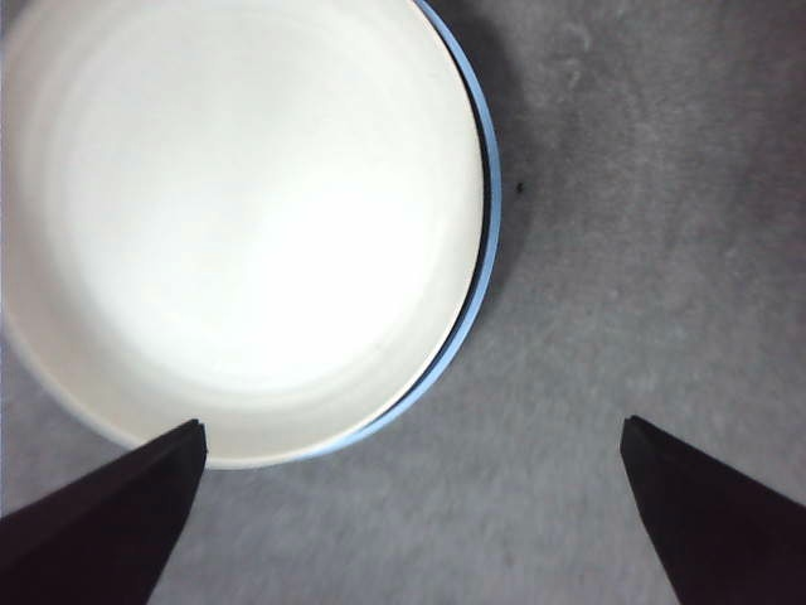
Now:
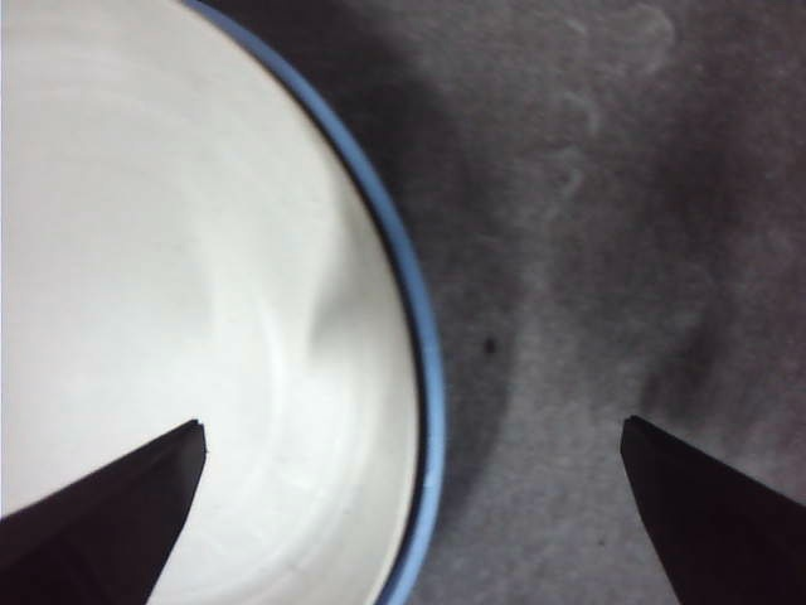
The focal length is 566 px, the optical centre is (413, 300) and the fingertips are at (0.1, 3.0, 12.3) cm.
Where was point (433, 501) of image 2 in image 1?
[485, 277]
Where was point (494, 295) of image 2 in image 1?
[523, 153]
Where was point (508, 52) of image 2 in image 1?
[536, 2]
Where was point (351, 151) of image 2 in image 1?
[452, 43]
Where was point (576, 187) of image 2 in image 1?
[576, 82]
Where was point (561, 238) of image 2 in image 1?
[566, 114]
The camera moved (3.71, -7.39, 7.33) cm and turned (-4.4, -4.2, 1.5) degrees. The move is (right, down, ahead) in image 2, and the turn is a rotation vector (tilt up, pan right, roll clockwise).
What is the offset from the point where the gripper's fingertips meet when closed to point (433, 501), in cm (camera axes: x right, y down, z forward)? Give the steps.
Same point in image 1: (485, 277)
Lens distortion: small
With the camera's turn undone = (485, 277) rotated by (4.4, 4.2, -1.5) degrees = (527, 230)
Disparity in y = 230 - 501 = -271 px
Pixels from centre = 230 - 300 = -70 px
Depth = (focal length · move down - pixels from centre · move ahead) / disparity = (566 · (-7.39) - (-70) · 7.33) / (-271) = (-4182.74 - (-513.1)) / (-271) = -3669.64 / (-271) = 13.5 cm
Right of the camera = (x - centre x) · depth / focal length = (433 - 413) · 13.5 / 566 = 0.5 cm
Down from the camera = (y - centre y) · depth / focal length = (501 - 300) · 13.5 / 566 = 4.8 cm
Offset = (right, down, depth) - fingertips = (0.5, 4.8, 13.5) - (0.1, 3.0, 12.3) = (0.4, 1.8, 1.2) cm
Between the fingers? no
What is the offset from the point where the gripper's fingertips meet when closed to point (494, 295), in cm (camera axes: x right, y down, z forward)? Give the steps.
Same point in image 1: (523, 153)
Lens distortion: small
With the camera's turn undone = (523, 153) rotated by (4.4, 4.2, -1.5) degrees = (565, 99)
Disparity in y = 99 - 295 = -196 px
Pixels from centre = 99 - 300 = -201 px
Depth = (focal length · move down - pixels from centre · move ahead) / disparity = (566 · (-7.39) - (-201) · 7.33) / (-196) = (-4182.74 - (-1473.33)) / (-196) = -2709.41 / (-196) = 13.8 cm
Right of the camera = (x - centre x) · depth / focal length = (494 - 413) · 13.8 / 566 = 2.0 cm
Down from the camera = (y - centre y) · depth / focal length = (295 - 300) · 13.8 / 566 = -0.1 cm
Offset = (right, down, depth) - fingertips = (2.0, -0.1, 13.8) - (0.1, 3.0, 12.3) = (1.9, -3.1, 1.5) cm
Between the fingers? no
